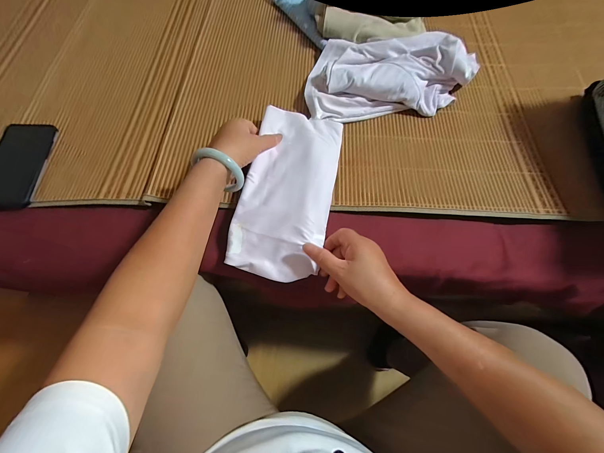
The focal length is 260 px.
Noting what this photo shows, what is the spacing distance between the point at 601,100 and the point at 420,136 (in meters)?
0.31

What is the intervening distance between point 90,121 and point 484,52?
805 mm

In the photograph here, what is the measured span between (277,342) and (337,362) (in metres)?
0.18

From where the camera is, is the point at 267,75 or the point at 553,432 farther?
the point at 267,75

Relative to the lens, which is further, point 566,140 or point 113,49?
point 113,49

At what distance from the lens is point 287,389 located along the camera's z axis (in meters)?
0.71

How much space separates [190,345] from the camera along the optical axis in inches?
15.44

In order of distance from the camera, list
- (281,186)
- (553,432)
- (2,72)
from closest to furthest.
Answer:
(553,432) < (281,186) < (2,72)

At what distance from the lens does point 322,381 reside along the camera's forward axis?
711 mm

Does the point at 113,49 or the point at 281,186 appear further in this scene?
the point at 113,49

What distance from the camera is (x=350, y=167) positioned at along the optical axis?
17.27 inches

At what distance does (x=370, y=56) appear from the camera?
473 millimetres

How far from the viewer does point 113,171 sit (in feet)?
1.39

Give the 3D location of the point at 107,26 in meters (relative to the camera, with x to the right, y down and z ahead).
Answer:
(-0.435, -0.447, 0.584)

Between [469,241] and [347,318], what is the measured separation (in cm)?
44.4

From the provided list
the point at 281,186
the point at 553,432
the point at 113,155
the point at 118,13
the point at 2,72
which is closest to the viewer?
the point at 553,432

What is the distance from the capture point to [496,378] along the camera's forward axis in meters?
0.25

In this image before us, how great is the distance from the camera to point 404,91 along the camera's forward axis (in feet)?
1.50

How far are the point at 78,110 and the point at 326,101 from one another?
45.4 cm

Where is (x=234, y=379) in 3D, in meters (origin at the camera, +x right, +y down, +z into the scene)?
(-0.105, 0.239, 0.407)

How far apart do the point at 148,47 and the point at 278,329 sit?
75.4 centimetres

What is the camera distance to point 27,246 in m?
0.42

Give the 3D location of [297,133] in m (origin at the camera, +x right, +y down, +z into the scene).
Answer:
(-0.007, -0.154, 0.432)
